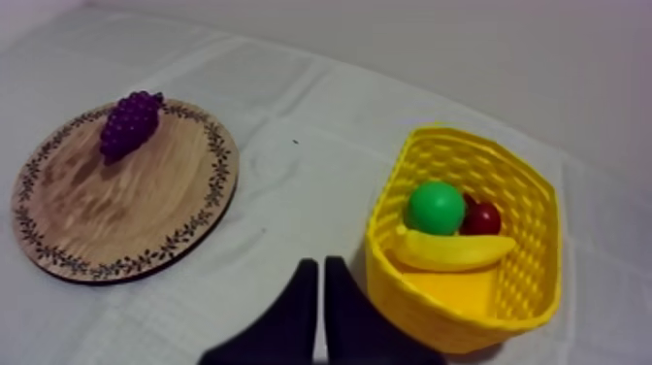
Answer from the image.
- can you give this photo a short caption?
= toy fruit on a white-covered table
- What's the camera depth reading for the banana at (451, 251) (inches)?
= 15.0
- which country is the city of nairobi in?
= kenya
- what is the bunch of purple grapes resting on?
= the grapes are on a round wooden board with a decorated rim.
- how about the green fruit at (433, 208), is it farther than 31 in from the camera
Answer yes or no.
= no
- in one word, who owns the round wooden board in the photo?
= unknown
